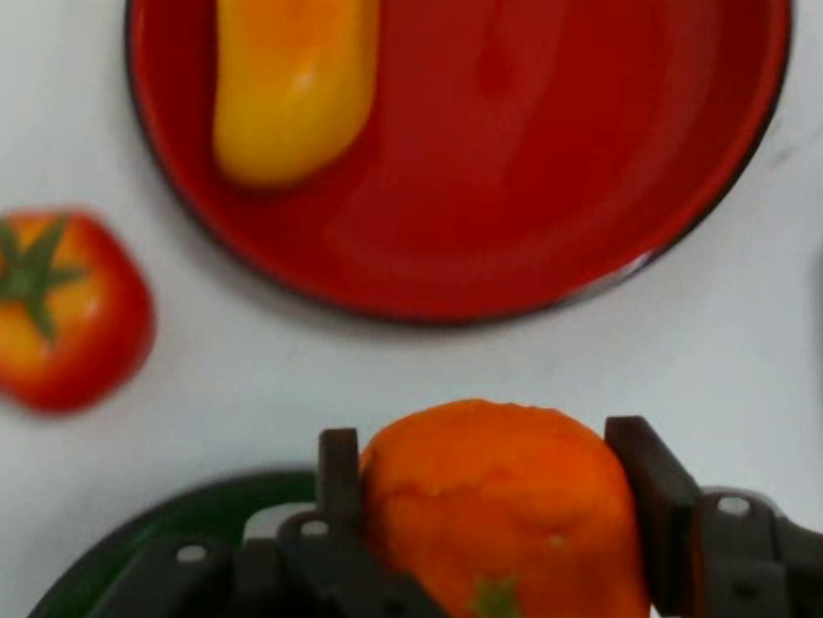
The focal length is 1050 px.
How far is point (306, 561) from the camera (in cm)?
13.4
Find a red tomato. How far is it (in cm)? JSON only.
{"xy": [46, 308], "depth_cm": 35.8}
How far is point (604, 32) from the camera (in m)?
0.405
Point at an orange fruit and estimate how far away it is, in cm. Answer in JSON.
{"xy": [508, 514], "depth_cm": 16.0}
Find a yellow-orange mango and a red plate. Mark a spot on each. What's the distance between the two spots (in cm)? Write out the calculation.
Yellow-orange mango: at (292, 44), depth: about 37.5 cm
Red plate: at (541, 164), depth: about 39.7 cm
Difference in the image plane: about 10.1 cm
Depth difference = 39.7 - 37.5 = 2.2 cm
Total distance = sqrt(difference in the image plane^2 + depth difference^2) = sqrt(10.1^2 + 2.2^2) = 10.3 cm
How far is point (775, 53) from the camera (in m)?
0.363
